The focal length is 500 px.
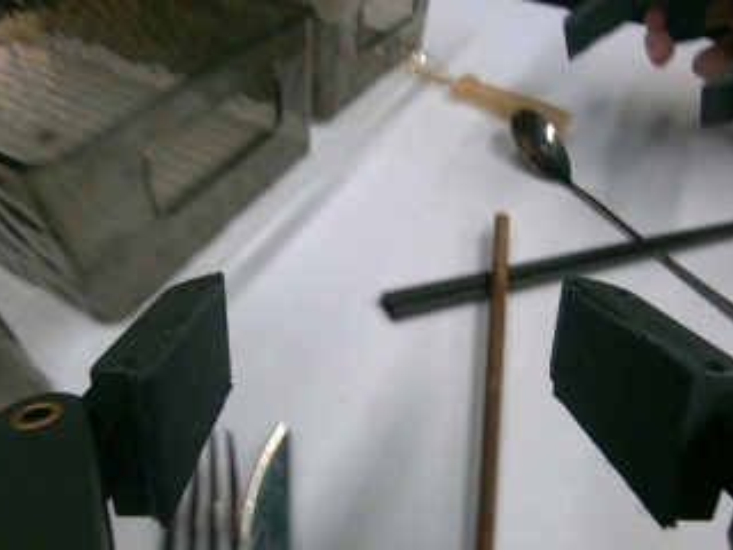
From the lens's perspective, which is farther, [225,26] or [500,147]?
[500,147]

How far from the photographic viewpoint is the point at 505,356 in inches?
7.92

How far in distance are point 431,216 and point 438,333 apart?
0.07 metres

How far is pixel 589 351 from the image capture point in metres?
0.09

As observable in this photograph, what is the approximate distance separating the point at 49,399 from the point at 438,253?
0.19m

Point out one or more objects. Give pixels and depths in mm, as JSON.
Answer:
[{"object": "fork", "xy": [234, 496], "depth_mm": 154}, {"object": "brown chopstick", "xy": [491, 379], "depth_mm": 187}, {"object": "spoon", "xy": [544, 150], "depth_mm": 278}, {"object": "knife blade", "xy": [269, 491], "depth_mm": 153}, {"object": "black chopsticks", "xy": [582, 262], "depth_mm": 234}]

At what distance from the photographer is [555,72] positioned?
37.3 cm

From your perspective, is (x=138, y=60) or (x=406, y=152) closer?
(x=406, y=152)

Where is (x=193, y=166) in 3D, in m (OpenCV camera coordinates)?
(-0.073, -0.046, 0.206)

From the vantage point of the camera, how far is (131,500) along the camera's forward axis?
0.07 metres

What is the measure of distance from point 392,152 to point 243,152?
0.316ft

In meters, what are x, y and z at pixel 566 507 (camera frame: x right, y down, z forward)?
(0.065, 0.076, 0.164)

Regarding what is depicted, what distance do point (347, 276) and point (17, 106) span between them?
0.23 meters

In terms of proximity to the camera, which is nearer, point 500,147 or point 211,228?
point 211,228

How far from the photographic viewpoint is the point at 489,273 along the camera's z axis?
222 millimetres

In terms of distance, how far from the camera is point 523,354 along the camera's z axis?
0.20m

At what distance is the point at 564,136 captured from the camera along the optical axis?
310 mm

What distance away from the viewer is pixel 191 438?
8.0cm
